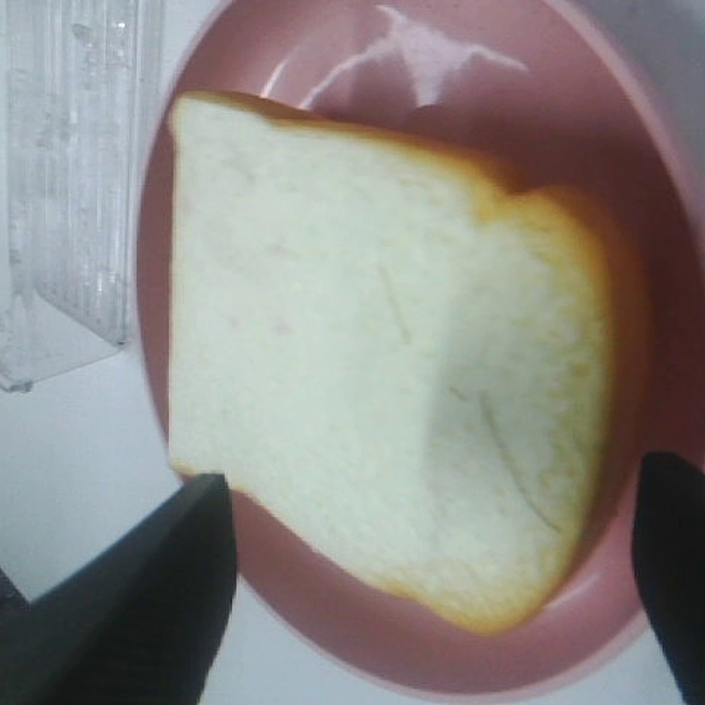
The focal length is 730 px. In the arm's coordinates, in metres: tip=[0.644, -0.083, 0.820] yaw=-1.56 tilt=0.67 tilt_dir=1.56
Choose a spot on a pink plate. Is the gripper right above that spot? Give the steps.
Pink plate: pixel (519, 81)
Going straight down, the gripper lands at: (626, 359)
Offset right in the picture: about -0.034 m
Offset up in the picture: about 0.065 m
Picture right, in the arm's axes = (cos(yaw), sin(yaw)) = (cos(-1.56), sin(-1.56)) = (0.011, -1.000)
Picture up, in the arm's axes = (-sin(yaw), cos(yaw)) = (1.000, 0.011)
Move = offset right * picture right + offset up * picture up = -0.034 * (0.011, -1.000) + 0.065 * (1.000, 0.011) = (0.065, 0.035) m
Goal = tip + move = (0.644, -0.083) + (0.065, 0.035) = (0.709, -0.048) m
Distance to move = sqrt(0.065^2 + 0.035^2) = 0.074 m
Lined up (within 0.02 m)? 0.074 >= 0.02, so no
